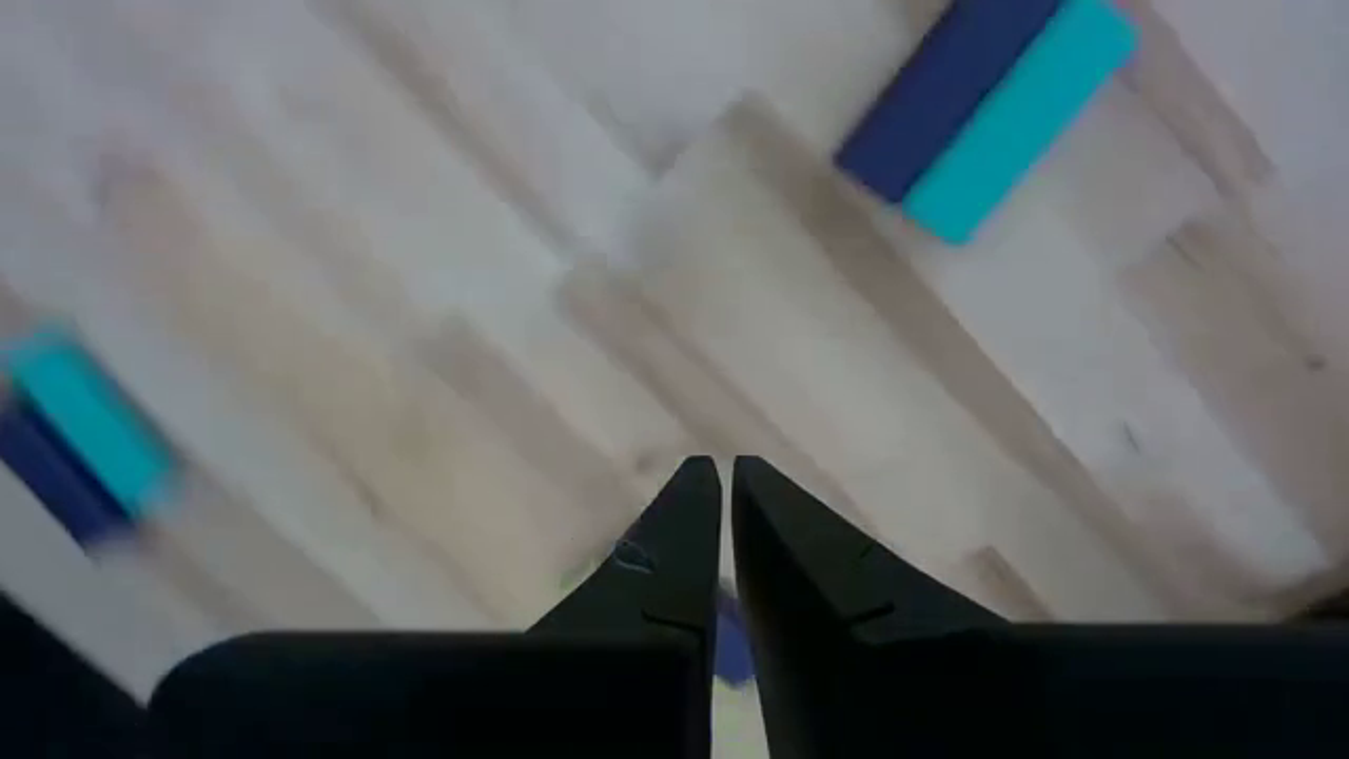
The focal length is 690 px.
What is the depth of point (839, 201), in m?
0.23
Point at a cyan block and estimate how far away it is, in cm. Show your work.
Pixel: (57, 378)
Edge pixels: (64, 440), (119, 391)
Apparent span = √((119 - 64)² + (440 - 391)²) = 74 px
Real span ≈ 2.9 cm
Depth = focal length · real span / apparent span = 690 · 2.9 / 74 = 27.0 cm
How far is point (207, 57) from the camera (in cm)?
24.0
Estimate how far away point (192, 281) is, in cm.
26.6
